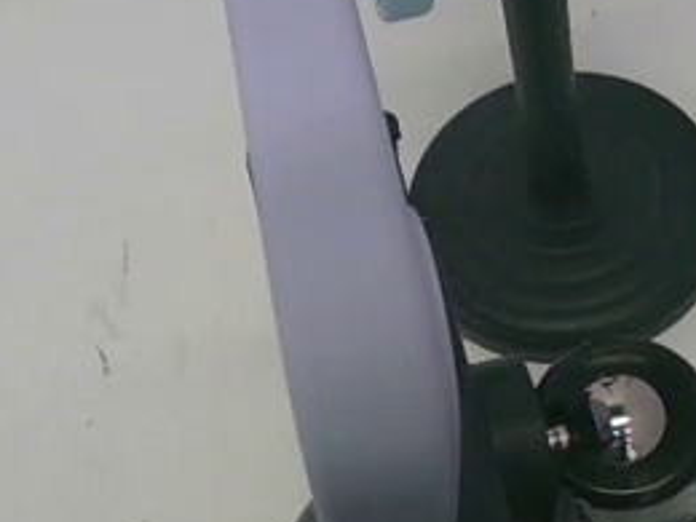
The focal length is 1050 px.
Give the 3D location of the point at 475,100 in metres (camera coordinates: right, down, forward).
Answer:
(0.049, -0.061, 0.407)

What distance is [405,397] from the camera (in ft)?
0.30

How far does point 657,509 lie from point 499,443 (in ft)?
0.14

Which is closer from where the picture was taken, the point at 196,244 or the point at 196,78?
the point at 196,244

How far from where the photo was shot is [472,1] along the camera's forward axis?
0.43 meters

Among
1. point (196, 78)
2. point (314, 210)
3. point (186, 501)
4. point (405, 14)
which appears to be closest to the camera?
point (314, 210)

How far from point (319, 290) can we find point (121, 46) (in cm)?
40.0

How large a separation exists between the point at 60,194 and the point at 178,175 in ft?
0.16

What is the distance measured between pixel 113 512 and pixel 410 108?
18.6 centimetres

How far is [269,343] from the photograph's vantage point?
1.228 ft

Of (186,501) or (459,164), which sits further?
(459,164)

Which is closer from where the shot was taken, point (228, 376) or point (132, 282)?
point (228, 376)

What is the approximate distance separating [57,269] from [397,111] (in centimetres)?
14.4

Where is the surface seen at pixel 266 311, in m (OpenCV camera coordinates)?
(-0.029, 0.019, 0.382)

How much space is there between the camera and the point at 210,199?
415 mm

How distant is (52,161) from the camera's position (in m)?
0.45

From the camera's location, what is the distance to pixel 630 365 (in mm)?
176

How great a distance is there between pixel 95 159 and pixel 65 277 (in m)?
0.05

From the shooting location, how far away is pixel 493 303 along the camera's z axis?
346 millimetres

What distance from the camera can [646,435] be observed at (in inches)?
6.62

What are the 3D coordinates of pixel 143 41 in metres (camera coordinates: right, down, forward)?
(-0.085, -0.091, 0.469)

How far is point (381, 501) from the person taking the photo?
96mm

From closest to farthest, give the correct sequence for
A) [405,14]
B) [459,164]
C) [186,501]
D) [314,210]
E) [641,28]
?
[314,210] → [405,14] → [186,501] → [459,164] → [641,28]
